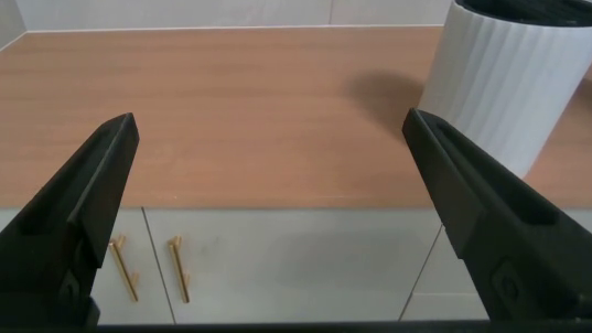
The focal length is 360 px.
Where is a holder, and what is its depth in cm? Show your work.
Location: (506, 67)
Edges: (444, 24), (570, 97)
Span in pixels = √((570 − 444)² + (97 − 24)²) = 146 px
Actual span ≈ 13.7 cm
Depth = focal length × actual span ÷ span in pixels = 360 × 13.7 ÷ 146 = 33.8 cm
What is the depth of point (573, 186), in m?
0.393
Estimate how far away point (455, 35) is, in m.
0.363
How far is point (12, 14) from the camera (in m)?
0.771
